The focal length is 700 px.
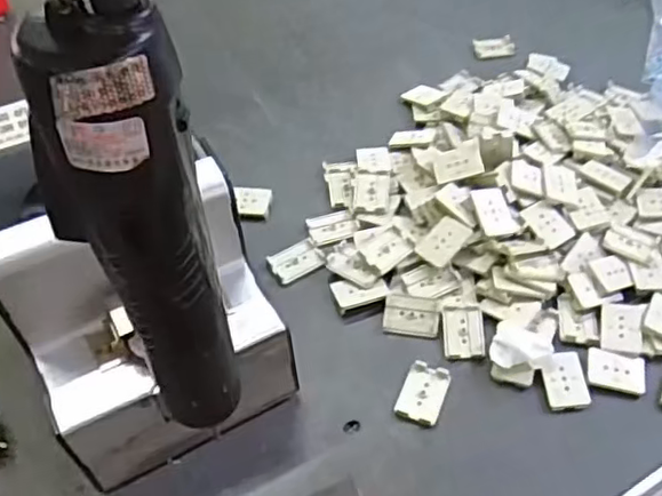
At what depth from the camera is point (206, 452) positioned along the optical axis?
0.433 meters

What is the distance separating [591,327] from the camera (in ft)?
1.525

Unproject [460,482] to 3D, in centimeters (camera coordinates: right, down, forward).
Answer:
(7.7, 14.0, 41.2)

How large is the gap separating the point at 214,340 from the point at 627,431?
11.03 inches

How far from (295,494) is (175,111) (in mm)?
278

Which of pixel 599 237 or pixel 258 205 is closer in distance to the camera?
pixel 599 237

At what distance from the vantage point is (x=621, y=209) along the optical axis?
1.672 ft

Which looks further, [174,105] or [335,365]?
[335,365]

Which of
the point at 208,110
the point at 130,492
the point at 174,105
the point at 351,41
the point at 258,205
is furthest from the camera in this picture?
the point at 351,41

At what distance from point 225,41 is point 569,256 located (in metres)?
0.392

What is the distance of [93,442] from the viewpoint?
0.384m

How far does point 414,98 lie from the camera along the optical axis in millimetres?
614

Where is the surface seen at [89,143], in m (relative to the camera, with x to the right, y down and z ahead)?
(-0.063, -0.028, 0.193)

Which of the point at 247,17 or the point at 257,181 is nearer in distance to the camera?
the point at 257,181

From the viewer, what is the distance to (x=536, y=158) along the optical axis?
0.549 meters

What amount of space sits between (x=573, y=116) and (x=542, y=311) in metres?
0.194

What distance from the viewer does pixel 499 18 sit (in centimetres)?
68.6

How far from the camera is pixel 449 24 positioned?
68.8 centimetres

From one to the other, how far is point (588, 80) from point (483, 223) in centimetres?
23.2

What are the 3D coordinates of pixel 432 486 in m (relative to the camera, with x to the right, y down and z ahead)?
(0.061, 0.141, 0.411)

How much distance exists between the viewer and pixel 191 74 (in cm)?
64.8

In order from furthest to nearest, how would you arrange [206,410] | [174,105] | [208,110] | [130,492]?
[208,110]
[130,492]
[206,410]
[174,105]

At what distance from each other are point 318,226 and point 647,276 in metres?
0.246
